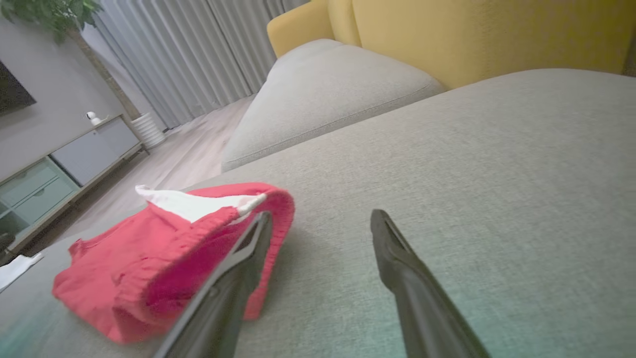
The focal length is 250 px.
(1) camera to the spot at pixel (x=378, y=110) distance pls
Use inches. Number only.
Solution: 20.1
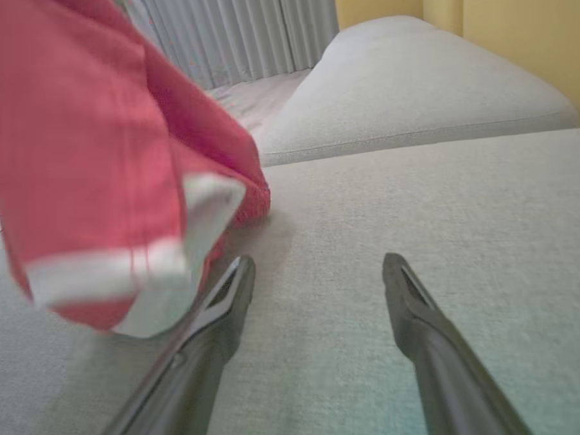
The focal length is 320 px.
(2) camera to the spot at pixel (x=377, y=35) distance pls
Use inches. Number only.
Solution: 53.0
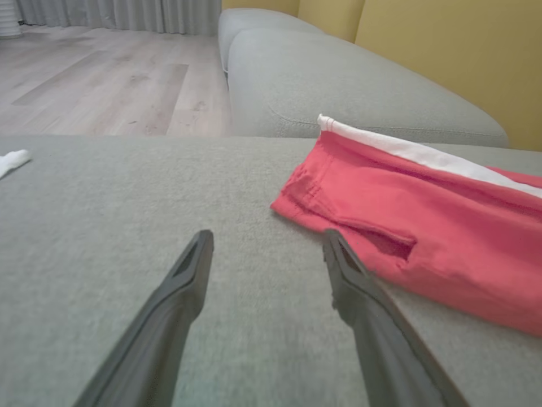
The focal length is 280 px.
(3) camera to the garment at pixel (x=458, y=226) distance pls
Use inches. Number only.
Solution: 7.0
